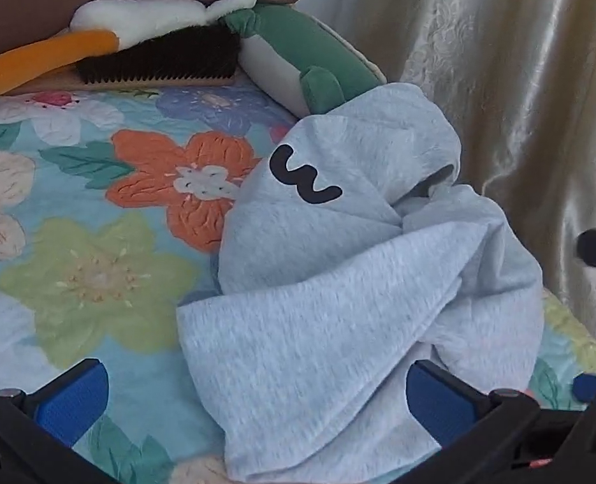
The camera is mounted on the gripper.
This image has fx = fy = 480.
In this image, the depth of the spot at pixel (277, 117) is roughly 51.1 centimeters.
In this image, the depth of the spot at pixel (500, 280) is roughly 27.5 centimeters.
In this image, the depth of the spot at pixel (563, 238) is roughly 58.0 centimeters.
